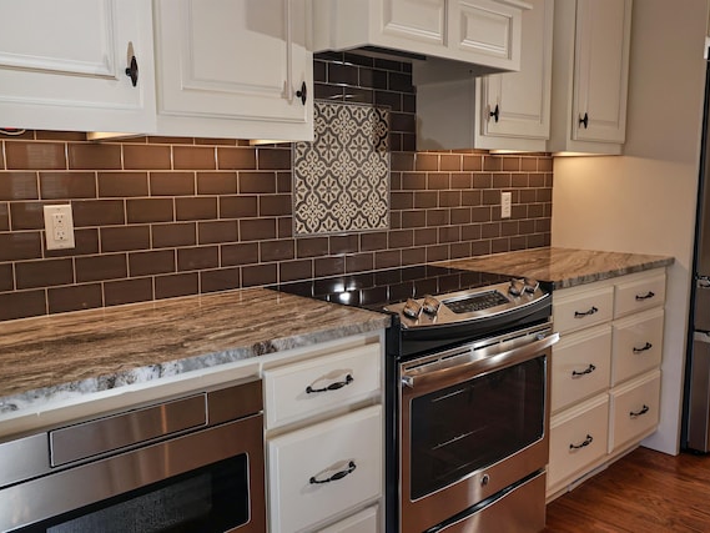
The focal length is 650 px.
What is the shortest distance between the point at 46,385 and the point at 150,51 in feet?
2.69

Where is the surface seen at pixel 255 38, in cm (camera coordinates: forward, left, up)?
(175, 27, 61)

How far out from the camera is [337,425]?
5.39 feet

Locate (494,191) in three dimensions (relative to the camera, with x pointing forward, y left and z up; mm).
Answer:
(3040, -653, 350)

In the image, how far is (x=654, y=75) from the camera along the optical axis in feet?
9.70

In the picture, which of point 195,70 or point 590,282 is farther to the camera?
point 590,282

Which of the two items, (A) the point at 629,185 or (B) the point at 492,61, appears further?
(A) the point at 629,185

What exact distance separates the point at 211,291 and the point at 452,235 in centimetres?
120

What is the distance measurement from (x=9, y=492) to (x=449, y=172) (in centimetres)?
211

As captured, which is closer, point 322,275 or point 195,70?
point 195,70

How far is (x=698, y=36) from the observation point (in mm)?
2803

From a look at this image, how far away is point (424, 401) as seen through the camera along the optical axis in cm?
184

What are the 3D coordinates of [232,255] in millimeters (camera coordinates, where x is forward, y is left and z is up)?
(2119, 396, 36)

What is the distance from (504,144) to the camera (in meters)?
2.58

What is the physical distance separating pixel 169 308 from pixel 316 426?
1.83ft

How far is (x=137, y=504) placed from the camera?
1.31 m

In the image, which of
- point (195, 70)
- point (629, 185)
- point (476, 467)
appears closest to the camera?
point (195, 70)

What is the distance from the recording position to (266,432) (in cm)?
151

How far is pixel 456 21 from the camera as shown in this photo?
2.05 metres

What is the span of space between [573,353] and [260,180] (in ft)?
4.34

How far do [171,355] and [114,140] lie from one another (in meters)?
0.75

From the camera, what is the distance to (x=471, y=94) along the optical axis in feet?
8.00

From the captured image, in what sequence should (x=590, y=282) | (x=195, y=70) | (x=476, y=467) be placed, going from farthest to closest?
(x=590, y=282), (x=476, y=467), (x=195, y=70)
